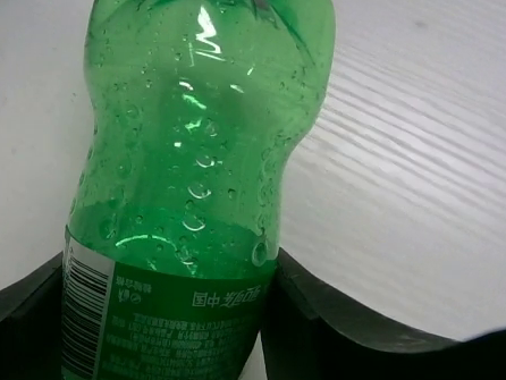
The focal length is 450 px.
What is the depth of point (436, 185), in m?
0.17
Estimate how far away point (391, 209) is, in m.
0.17
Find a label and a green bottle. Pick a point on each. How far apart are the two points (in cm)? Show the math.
Label: at (161, 342), depth ≈ 9.3 cm
Green bottle: at (207, 66), depth ≈ 9.6 cm
Difference across the image ≈ 5.9 cm
Depth difference = 9.6 − 9.3 = 0.3 cm
Straight-line distance = √(difference across the image² + depth difference²) = √(5.9² + 0.3²) = 5.9 cm
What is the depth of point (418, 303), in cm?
16.4
